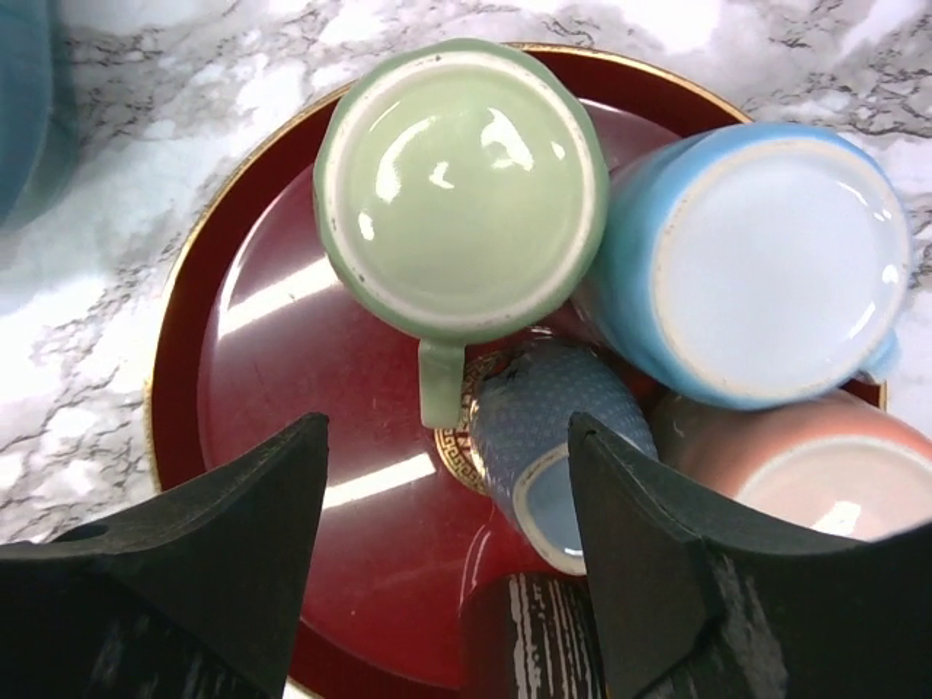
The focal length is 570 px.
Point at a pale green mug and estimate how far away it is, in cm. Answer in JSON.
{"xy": [460, 175], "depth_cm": 14.7}
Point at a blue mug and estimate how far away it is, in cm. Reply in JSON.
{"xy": [746, 280], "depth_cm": 15.5}
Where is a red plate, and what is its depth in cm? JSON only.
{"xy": [267, 342], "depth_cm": 24.6}
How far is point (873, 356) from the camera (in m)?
0.164
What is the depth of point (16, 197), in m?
0.169
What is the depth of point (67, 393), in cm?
25.3
